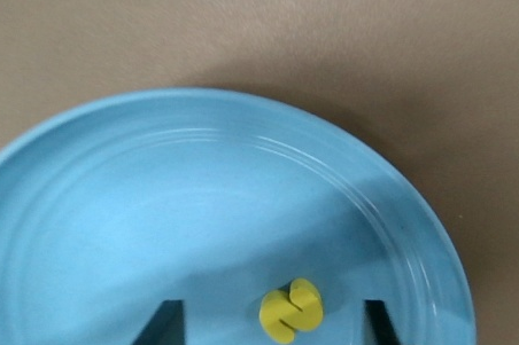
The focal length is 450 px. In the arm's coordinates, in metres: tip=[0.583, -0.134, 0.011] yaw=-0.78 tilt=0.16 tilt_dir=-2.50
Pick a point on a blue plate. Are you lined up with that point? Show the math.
Blue plate: at (389, 197)
Where the gripper would land: (273, 314)
Offset right in the picture ≈ 0.041 m
Offset up in the picture ≈ 0.048 m
Picture right, in the arm's axes = (cos(yaw), sin(yaw)) = (cos(-0.78), sin(-0.78)) = (0.711, -0.703)
Picture up, in the arm's axes = (-sin(yaw), cos(yaw)) = (0.703, 0.711)
Move = offset right × picture right + offset up × picture up = 0.041 × (0.711, -0.703) + 0.048 × (0.703, 0.711) = (0.063, 0.005) m
New position = tip + move = (0.583, -0.134) + (0.063, 0.005) = (0.646, -0.129) m
Length of the move = √(0.063² + 0.005²) = 0.063 m
Lined up (within 0.02 m)? 0.063 ≥ 0.02, so no
